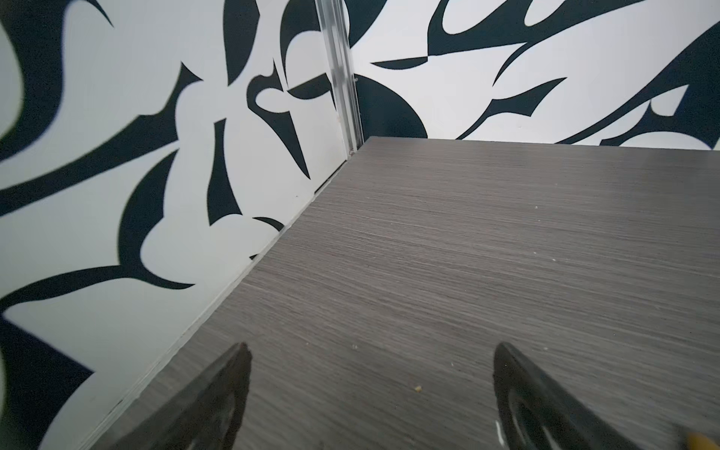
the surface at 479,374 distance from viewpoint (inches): 6.6
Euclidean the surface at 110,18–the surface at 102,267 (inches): 7.5
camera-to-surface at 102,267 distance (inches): 8.4
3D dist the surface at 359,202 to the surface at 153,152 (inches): 8.7
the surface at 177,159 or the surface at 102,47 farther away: surface at 177,159
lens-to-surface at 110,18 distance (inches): 8.0
